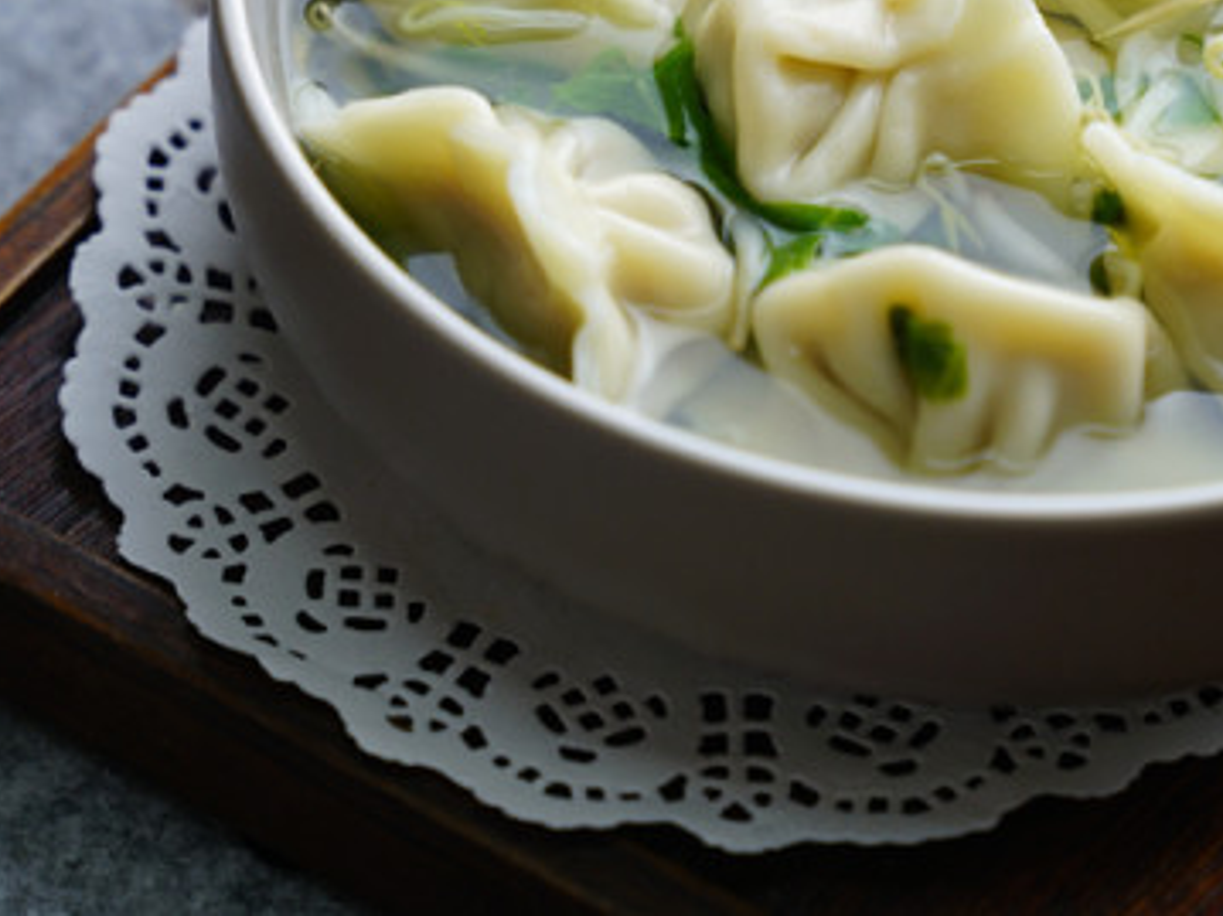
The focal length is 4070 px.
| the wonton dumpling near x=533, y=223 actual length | 0.052 m |
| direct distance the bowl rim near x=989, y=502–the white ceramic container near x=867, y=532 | 0.013 m |
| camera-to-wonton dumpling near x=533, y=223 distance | 0.455 m |
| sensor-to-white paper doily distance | 0.474 m |
